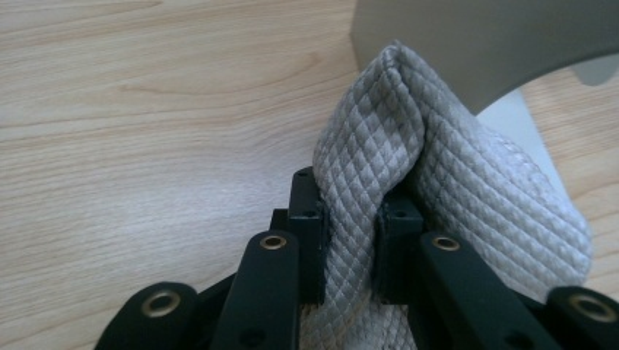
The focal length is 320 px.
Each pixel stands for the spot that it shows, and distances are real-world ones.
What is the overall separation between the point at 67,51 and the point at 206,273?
13.3cm

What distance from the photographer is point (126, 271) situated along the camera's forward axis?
116 millimetres

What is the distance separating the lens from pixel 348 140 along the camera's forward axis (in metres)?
0.09

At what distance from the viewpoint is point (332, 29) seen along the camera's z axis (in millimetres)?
179

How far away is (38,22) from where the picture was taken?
0.16 m

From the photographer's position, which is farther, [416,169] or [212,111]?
[212,111]

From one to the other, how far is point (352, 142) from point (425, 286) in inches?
1.55

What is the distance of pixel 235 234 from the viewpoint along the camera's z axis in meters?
0.12

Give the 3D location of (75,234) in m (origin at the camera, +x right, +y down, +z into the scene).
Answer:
(-0.089, 0.022, 0.120)

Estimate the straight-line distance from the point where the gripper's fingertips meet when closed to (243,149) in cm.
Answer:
5.2

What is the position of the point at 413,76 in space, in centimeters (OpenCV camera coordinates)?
(2.6, -2.5, 7.8)

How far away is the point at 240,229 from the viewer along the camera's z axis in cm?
12.6

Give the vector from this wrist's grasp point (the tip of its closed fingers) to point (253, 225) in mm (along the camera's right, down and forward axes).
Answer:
(-32, 13, 14)

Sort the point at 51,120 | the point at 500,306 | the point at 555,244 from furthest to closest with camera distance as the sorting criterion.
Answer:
the point at 51,120, the point at 555,244, the point at 500,306

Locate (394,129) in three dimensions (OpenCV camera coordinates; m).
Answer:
(0.022, -0.012, 0.082)

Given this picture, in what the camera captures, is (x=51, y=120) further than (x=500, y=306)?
Yes

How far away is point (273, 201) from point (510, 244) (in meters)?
0.09

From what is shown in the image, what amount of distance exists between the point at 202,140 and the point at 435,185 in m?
0.10

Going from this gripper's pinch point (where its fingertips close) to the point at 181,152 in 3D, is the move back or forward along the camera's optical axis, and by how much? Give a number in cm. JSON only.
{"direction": "forward", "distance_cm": 2.5}

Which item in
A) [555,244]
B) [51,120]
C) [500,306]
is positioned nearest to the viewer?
[500,306]

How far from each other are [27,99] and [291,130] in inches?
4.73

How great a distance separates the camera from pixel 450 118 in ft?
0.26

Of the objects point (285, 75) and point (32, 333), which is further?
point (285, 75)

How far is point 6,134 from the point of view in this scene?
5.30 inches

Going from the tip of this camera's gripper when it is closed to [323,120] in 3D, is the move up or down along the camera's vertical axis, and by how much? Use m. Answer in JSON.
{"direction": "up", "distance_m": 0.034}

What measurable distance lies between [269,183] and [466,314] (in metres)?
0.10

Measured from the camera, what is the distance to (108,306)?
0.362ft
